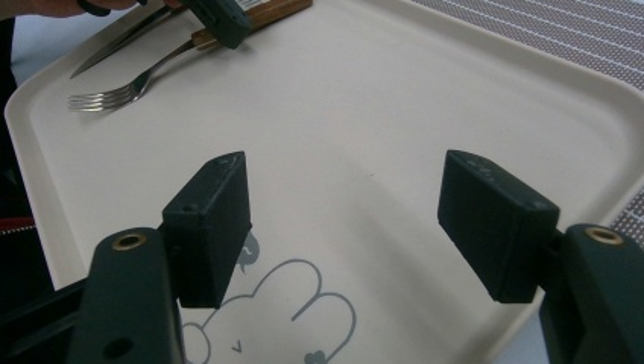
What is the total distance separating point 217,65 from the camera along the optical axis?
25.2 centimetres

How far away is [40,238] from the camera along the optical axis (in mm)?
189

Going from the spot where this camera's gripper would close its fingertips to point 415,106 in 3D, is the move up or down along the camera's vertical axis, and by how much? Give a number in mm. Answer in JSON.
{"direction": "up", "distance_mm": 49}

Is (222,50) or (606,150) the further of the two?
(222,50)

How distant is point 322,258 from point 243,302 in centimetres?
4.2

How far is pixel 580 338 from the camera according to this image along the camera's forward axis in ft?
0.199

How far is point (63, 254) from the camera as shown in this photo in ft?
0.609

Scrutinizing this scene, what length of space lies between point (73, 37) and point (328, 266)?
36.8 centimetres

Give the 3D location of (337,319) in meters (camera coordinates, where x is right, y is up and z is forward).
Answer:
(0.007, -0.058, 0.140)

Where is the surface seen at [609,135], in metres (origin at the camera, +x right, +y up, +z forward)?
(0.134, 0.021, 0.152)

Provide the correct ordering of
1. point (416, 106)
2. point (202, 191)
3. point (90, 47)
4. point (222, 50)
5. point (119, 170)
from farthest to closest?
1. point (90, 47)
2. point (222, 50)
3. point (119, 170)
4. point (416, 106)
5. point (202, 191)

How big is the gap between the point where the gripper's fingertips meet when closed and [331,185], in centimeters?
6.2

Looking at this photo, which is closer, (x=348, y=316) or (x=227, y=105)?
(x=348, y=316)

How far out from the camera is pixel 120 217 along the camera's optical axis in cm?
19.8

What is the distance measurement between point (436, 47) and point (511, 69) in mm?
45

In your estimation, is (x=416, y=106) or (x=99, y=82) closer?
(x=416, y=106)

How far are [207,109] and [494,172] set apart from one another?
7.66 inches

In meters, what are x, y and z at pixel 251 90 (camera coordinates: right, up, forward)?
(-0.048, 0.063, 0.228)

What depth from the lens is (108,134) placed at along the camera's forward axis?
9.51 inches

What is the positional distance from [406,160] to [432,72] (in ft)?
0.210

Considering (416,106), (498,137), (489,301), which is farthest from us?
(416,106)

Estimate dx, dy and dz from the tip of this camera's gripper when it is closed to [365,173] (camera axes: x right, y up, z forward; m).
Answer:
(0.014, 0.011, 0.061)

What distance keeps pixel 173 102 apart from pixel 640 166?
10.58 inches

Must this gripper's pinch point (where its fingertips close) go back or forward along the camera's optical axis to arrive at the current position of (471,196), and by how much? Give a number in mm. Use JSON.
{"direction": "back", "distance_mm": 23}

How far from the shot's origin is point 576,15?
196 mm

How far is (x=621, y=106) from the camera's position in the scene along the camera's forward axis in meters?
0.153

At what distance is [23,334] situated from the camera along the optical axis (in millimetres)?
64
